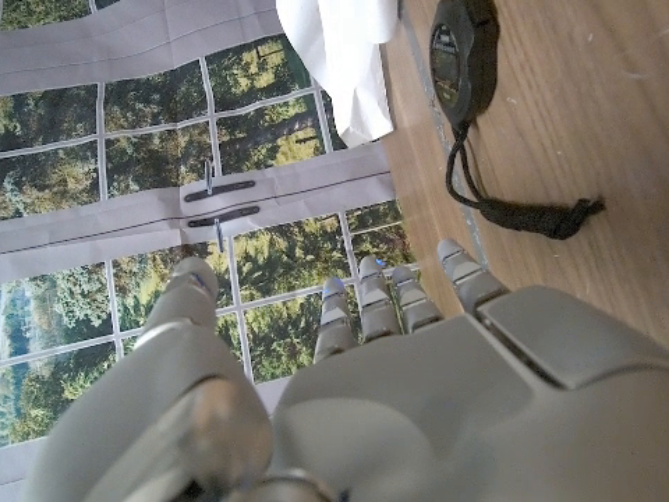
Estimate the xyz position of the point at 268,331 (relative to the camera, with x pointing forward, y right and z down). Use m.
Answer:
(0.502, -0.108, 0.121)

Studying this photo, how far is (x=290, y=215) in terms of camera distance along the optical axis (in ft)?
1.757

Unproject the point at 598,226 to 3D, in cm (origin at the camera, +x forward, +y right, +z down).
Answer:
(13.8, 11.7, -1.0)

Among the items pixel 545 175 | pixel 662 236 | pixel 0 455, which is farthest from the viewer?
pixel 0 455

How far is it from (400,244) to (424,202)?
151 mm

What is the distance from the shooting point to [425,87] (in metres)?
0.289

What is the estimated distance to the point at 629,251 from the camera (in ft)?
0.413

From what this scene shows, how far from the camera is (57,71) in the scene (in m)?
0.603

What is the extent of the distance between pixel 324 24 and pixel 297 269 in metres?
0.321

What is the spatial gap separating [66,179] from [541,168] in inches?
27.37

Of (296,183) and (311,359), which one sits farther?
(296,183)

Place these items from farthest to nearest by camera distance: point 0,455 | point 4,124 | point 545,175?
point 4,124 > point 0,455 > point 545,175

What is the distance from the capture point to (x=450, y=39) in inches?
7.30

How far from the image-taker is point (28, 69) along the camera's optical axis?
60.2cm

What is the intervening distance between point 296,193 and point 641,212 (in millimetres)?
472

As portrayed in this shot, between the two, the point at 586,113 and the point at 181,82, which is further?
the point at 181,82

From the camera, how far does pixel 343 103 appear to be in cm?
41.1

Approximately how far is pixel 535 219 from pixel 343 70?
0.318 metres

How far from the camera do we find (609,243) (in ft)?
0.440

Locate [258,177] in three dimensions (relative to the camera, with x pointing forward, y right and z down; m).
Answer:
(0.551, -0.135, -0.118)

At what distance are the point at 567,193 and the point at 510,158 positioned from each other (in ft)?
0.155

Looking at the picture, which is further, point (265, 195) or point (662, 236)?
point (265, 195)

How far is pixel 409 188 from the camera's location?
1.473 feet
